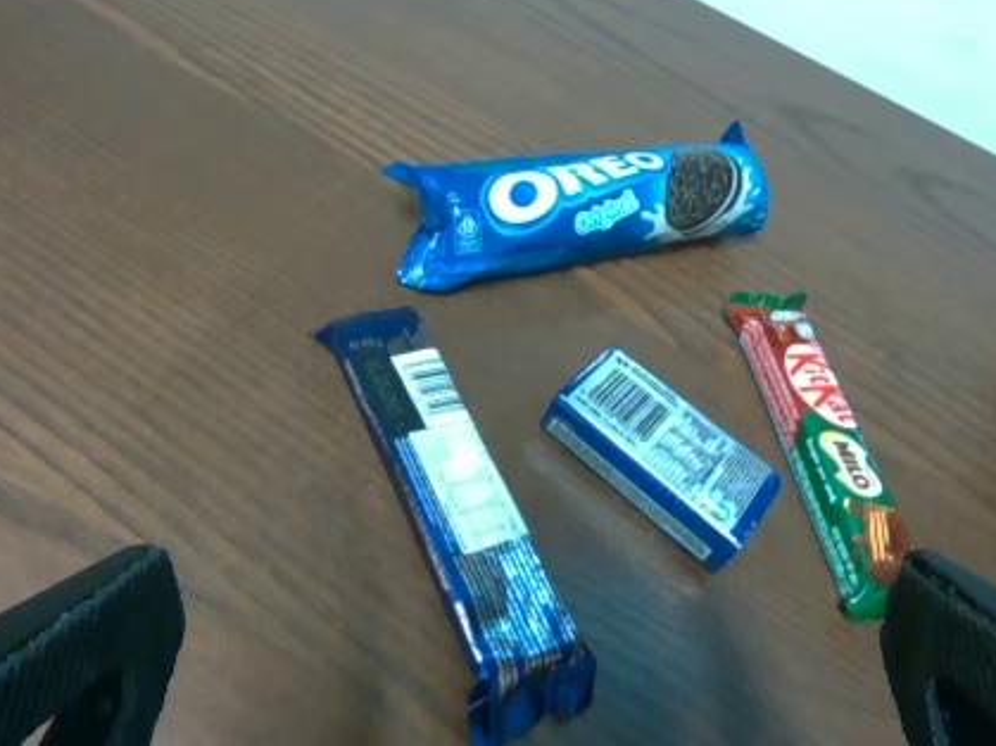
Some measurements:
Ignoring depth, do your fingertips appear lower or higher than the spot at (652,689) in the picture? Higher
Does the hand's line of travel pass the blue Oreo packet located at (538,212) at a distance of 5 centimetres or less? Yes
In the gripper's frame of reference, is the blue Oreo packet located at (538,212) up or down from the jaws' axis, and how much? Down: 2.2 centimetres
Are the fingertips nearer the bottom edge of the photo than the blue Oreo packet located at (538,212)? Yes
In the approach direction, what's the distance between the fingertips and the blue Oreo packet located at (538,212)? 21.6 centimetres
